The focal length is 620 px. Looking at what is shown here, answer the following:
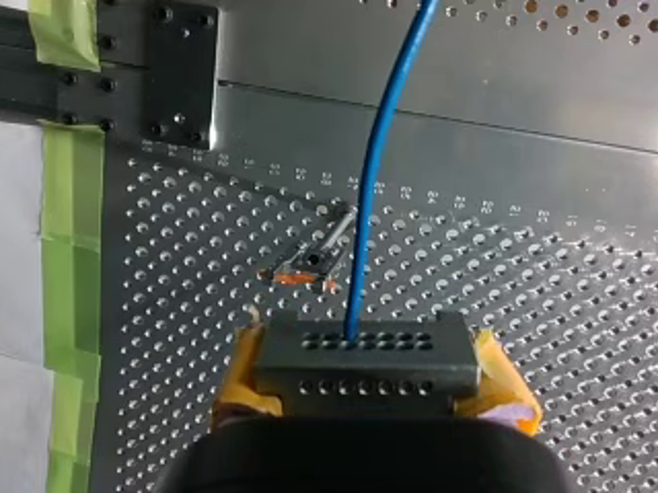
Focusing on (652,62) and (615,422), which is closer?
(652,62)

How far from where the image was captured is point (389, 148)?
0.447 metres

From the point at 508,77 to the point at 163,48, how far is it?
0.245 m

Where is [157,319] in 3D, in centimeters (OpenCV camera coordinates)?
(-14.2, 6.0, 51.8)

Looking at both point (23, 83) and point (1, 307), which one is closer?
point (23, 83)

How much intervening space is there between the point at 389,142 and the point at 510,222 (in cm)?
10.6

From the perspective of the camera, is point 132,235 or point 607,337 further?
point 132,235

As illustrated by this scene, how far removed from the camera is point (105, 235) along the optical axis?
1.662 ft

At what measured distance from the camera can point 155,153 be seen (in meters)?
0.481

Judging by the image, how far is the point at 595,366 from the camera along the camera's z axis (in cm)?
46.1

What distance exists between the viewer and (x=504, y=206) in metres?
0.443

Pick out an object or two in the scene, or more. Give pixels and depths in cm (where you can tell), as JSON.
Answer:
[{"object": "connector", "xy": [367, 356]}, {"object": "table", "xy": [587, 309], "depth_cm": 45.0}, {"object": "orange-tipped clip", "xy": [305, 270], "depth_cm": 32.0}, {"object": "blue cable", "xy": [369, 173]}]

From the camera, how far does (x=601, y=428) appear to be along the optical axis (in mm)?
472

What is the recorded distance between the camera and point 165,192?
487mm

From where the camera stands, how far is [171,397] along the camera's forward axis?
0.536m

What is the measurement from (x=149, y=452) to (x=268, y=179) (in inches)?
10.77

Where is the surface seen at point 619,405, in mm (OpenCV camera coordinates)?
(225, 123, 467)

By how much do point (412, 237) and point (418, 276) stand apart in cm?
3.1
